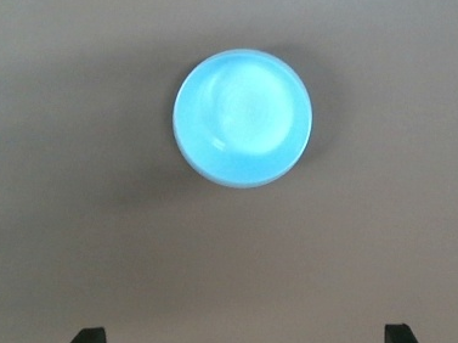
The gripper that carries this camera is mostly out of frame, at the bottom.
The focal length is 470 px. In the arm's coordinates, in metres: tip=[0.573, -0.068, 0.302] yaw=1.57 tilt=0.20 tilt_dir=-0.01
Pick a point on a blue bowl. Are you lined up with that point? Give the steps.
Blue bowl: pixel (242, 116)
Going straight down, the gripper lands at: (263, 125)
Offset right in the picture ≈ -0.020 m
Offset up in the picture ≈ 0.009 m
Picture right, in the arm's axes = (cos(yaw), sin(yaw)) = (cos(1.57), sin(1.57)) = (0.001, 1.000)
Picture up, in the arm's axes = (-sin(yaw), cos(yaw)) = (-1.000, 0.001)
Move = offset right · picture right + offset up · picture up = -0.020 · (0.001, 1.000) + 0.009 · (-1.000, 0.001) = (-0.009, -0.020) m
Goal = tip + move = (0.573, -0.068) + (-0.009, -0.020) = (0.564, -0.088) m
Distance to move = √((-0.009)² + (-0.020)²) = 0.022 m
Lined up (within 0.02 m)? 0.022 ≥ 0.02, so no
